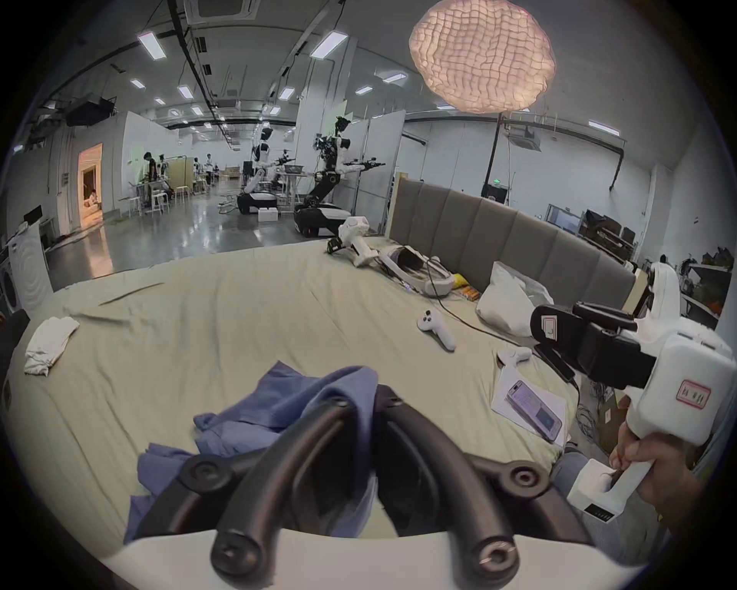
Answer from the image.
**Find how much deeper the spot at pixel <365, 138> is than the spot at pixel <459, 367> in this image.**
Around 92.9 in.

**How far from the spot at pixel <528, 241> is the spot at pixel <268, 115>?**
Around 297.8 in.

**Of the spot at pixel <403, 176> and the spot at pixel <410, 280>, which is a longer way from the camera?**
The spot at pixel <403, 176>.

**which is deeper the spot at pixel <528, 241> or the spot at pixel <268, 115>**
The spot at pixel <268, 115>.

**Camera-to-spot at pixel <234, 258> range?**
Around 27.8 in.

